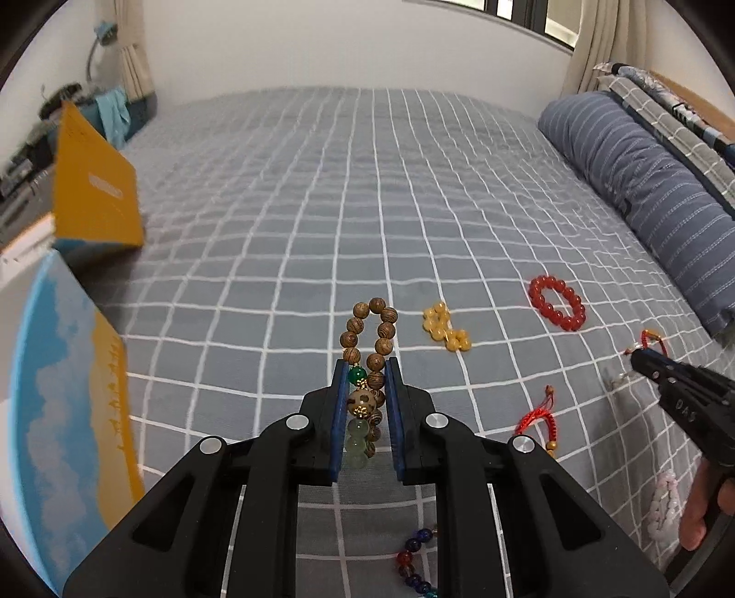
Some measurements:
Query: What depth would a depth sensor at the camera report for the grey checked bed cover at (276, 207)?
Result: approximately 343 mm
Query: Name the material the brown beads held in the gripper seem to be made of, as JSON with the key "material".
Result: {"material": "wood"}
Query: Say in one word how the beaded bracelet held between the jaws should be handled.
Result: Gently
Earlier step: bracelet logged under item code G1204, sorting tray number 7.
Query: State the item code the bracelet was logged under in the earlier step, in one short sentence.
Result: The bracelet was logged under item code G1204.
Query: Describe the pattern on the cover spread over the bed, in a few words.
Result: White grid lines on grey
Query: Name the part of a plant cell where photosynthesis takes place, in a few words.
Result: The chloroplasts
